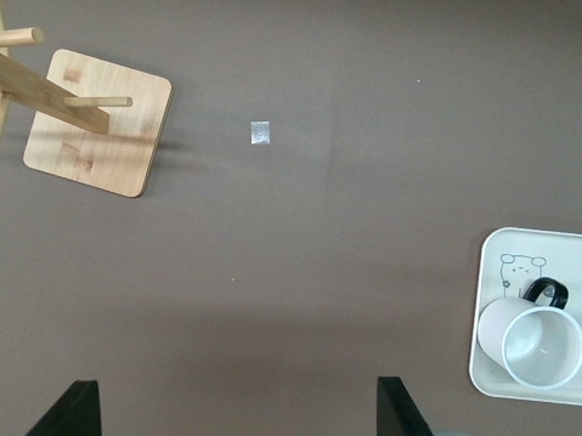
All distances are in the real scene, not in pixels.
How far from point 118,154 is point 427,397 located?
20.21 inches

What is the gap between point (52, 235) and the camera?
1.990 feet

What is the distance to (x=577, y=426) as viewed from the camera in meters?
0.63

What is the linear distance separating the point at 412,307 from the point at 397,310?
0.064ft

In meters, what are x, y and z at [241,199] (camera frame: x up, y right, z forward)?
(0.024, -0.066, 0.615)

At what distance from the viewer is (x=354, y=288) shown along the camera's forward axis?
622 mm

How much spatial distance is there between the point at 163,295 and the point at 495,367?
0.44 meters

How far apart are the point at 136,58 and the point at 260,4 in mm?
178

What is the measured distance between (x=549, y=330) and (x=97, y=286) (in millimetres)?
573

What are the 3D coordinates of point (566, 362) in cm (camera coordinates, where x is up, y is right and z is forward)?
(-16.8, 31.9, 55.8)

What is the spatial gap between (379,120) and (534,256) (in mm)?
269

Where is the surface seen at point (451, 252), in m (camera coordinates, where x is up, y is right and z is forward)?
(-0.044, 0.210, 0.626)

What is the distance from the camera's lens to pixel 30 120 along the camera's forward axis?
0.60m

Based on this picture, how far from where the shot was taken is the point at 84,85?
0.60 m

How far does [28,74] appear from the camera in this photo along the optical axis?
15.51 inches

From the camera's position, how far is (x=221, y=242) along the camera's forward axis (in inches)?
24.21

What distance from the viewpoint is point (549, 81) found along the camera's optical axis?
24.71 inches

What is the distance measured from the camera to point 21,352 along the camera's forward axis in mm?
607
